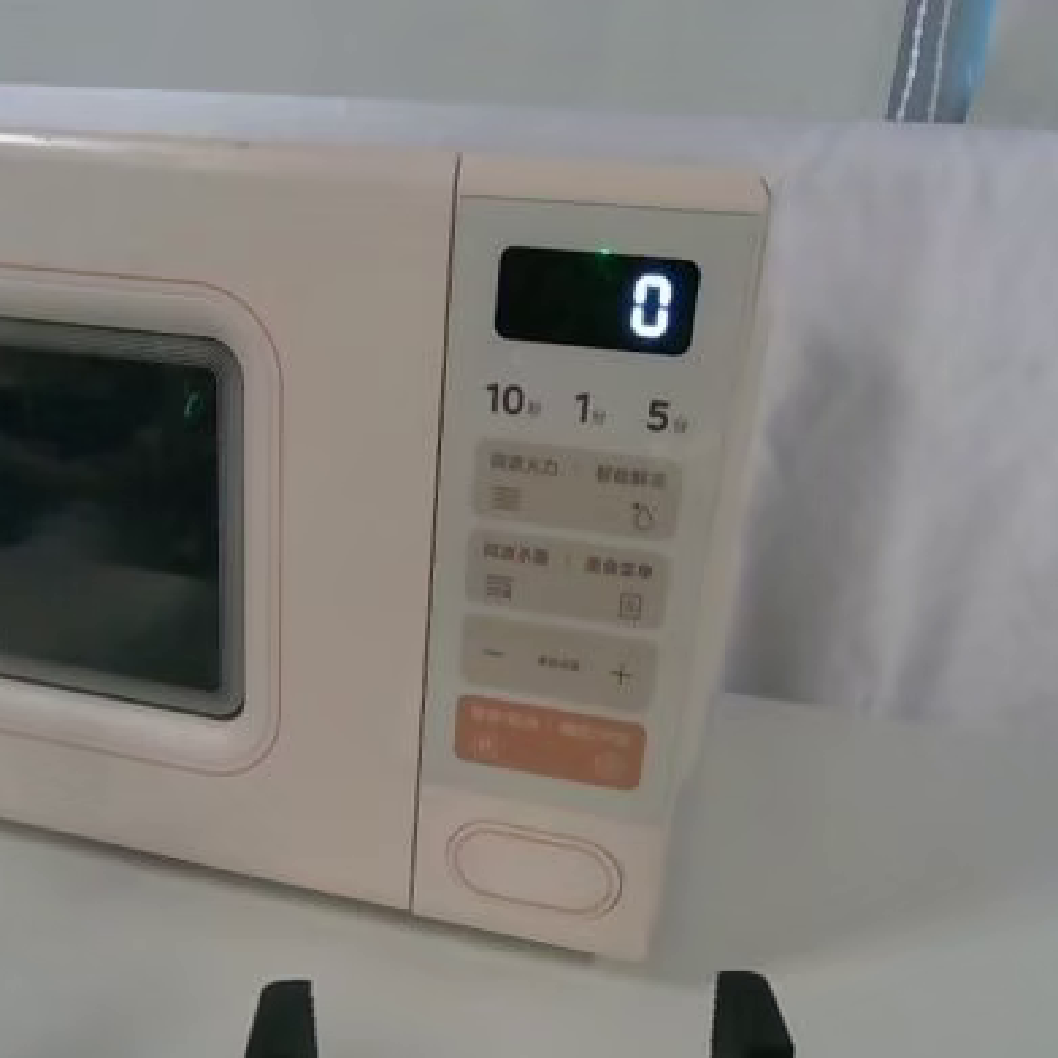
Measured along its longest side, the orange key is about 5.8 centimeters.
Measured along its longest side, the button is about 5.8 centimeters.
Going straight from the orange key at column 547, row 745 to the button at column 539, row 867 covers 4.4 centimeters.
